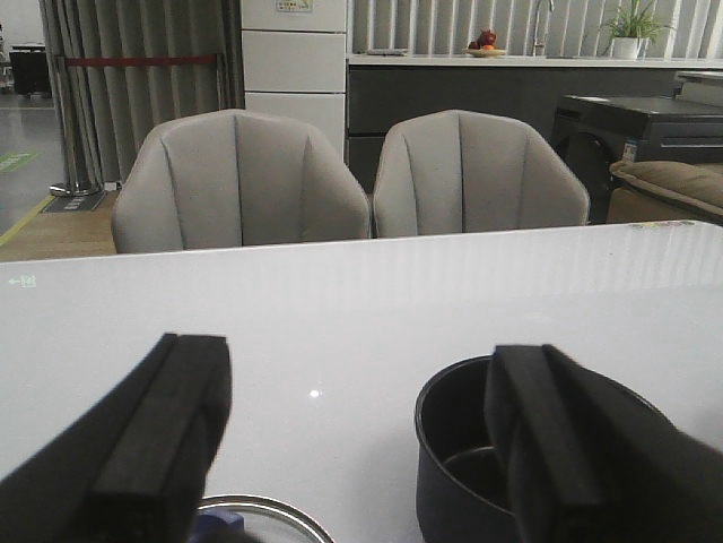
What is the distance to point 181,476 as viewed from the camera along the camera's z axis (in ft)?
0.262

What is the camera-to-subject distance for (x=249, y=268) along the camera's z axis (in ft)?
2.659

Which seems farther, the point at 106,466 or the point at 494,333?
the point at 494,333

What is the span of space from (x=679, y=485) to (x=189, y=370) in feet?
0.243

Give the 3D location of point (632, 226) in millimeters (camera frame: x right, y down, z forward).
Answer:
(497, -36, 1029)

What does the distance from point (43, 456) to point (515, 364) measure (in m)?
0.075

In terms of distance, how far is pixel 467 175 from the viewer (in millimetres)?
1271

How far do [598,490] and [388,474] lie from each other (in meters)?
0.387

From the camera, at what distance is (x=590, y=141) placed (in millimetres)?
2173

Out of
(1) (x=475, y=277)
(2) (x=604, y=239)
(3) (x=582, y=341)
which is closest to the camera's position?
(3) (x=582, y=341)

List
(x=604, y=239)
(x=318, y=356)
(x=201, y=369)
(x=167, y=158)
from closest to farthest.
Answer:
(x=201, y=369)
(x=318, y=356)
(x=604, y=239)
(x=167, y=158)

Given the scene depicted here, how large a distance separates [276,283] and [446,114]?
706 mm

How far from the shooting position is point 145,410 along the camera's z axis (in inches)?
3.34

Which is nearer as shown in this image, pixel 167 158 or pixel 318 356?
pixel 318 356

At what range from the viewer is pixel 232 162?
1150mm

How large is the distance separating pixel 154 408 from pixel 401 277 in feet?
2.342

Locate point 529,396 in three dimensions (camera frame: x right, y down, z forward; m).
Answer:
(0.028, 0.025, 0.094)

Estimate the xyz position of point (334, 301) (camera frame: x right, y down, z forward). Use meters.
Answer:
(-0.036, 0.071, 0.718)

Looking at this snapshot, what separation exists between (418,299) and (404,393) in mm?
209

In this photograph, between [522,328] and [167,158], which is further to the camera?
[167,158]

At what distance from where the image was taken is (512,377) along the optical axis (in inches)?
3.87

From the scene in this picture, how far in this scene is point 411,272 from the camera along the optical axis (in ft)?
2.661

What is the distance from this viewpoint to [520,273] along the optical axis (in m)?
0.819
